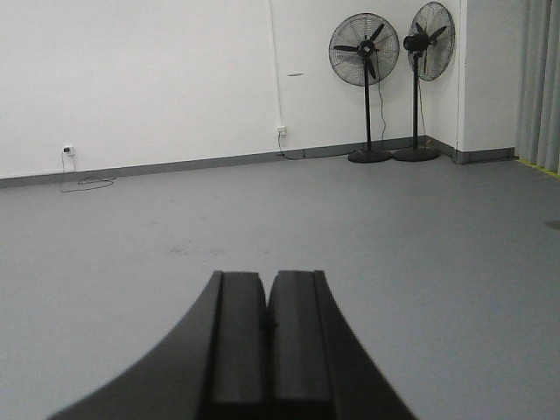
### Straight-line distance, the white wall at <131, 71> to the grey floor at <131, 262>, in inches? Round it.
87 inches

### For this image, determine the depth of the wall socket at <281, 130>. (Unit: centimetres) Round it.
408 centimetres

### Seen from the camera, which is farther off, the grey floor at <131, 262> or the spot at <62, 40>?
The spot at <62, 40>

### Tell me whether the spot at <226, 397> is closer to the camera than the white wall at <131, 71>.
Yes

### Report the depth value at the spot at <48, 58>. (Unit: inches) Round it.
153 inches

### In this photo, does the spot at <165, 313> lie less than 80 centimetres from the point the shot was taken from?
No

